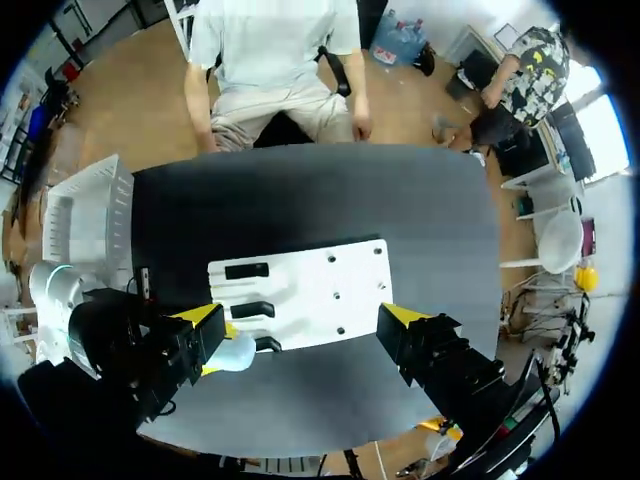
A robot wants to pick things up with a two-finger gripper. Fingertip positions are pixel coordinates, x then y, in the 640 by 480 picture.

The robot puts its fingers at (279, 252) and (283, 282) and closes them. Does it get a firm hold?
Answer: No

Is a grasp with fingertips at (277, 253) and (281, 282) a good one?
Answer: No

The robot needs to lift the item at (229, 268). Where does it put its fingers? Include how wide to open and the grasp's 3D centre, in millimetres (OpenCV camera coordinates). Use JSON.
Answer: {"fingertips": [[247, 257], [250, 284]], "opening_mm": 42, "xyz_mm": [-91, 57, 312]}

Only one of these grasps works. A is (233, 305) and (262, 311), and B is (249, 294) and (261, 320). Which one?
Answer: B

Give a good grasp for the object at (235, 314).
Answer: [[252, 295], [256, 321]]

